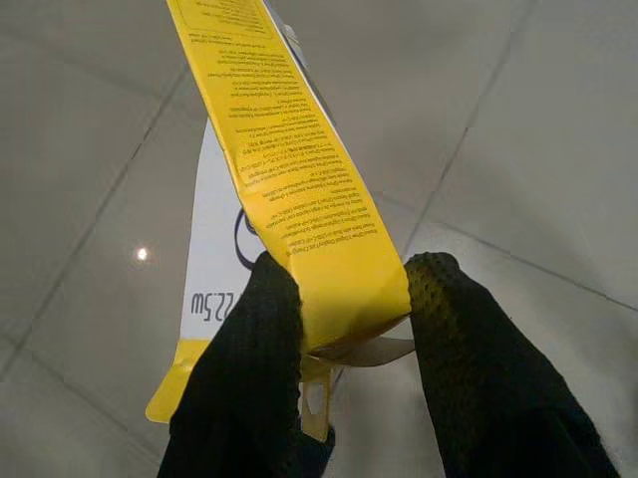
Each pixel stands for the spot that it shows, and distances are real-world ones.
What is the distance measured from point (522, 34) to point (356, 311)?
80.9 cm

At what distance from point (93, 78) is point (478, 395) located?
1064mm

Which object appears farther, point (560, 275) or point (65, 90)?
point (65, 90)

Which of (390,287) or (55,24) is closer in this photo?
(390,287)

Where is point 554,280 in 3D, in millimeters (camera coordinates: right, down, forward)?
(349, 63, 600)

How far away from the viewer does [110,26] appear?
908mm

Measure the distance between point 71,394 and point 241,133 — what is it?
81.8 cm

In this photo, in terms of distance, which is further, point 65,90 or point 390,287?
point 65,90

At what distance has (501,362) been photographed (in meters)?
0.063

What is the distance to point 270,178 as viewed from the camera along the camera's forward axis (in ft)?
0.359

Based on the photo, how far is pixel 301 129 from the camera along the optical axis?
0.123m

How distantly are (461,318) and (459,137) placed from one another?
677mm

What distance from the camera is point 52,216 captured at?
860 millimetres

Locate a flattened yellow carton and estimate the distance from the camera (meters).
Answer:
(300, 190), 0.108 meters

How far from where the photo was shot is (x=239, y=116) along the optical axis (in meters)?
0.120

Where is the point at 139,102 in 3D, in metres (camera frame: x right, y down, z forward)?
(-0.389, -0.291, 0.855)

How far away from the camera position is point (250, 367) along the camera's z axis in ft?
0.209

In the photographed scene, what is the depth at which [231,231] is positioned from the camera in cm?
14.4
